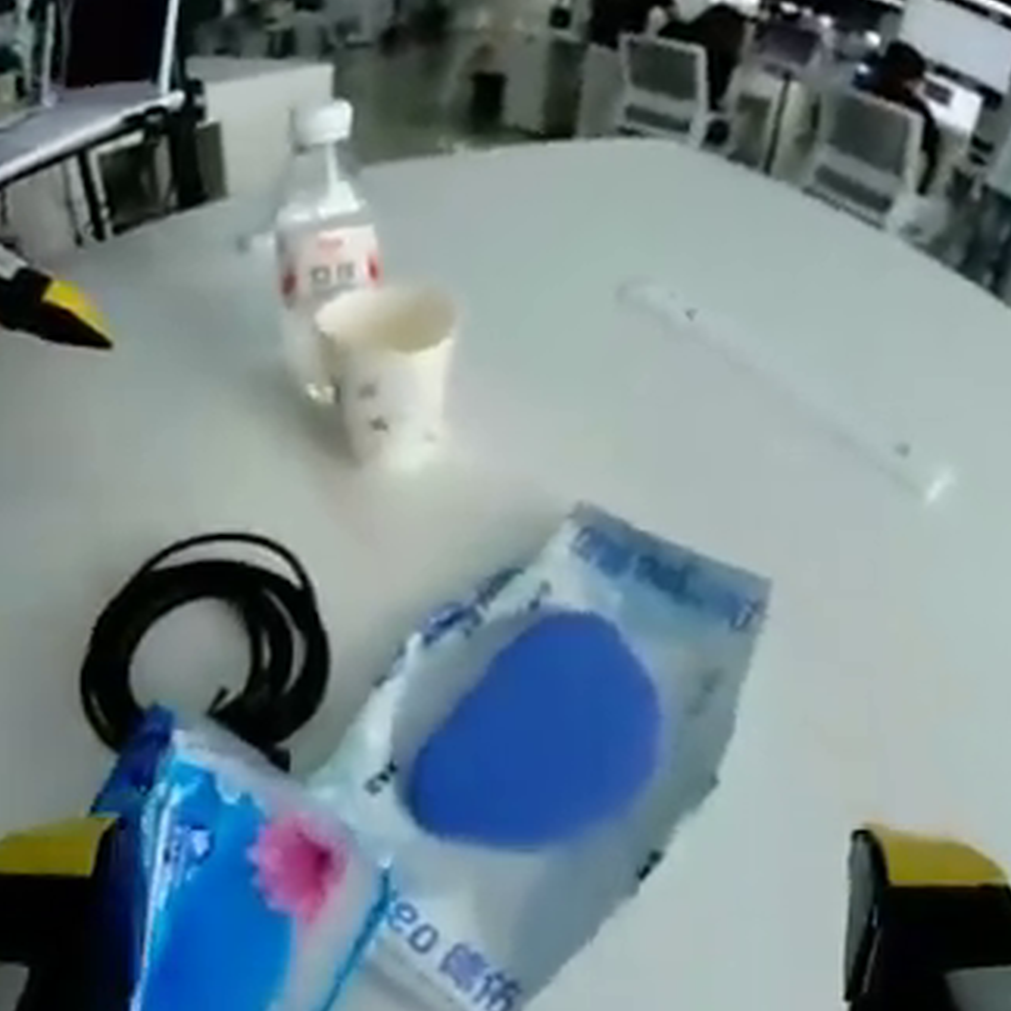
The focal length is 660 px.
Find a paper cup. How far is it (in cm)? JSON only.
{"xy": [394, 360], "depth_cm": 28.9}
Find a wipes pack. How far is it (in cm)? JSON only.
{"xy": [535, 747], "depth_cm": 23.9}
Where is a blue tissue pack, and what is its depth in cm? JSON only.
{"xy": [257, 897], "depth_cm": 17.0}
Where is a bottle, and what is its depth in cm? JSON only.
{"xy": [326, 235], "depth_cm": 31.0}
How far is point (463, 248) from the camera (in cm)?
56.4
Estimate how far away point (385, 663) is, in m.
0.27
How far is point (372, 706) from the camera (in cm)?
24.1
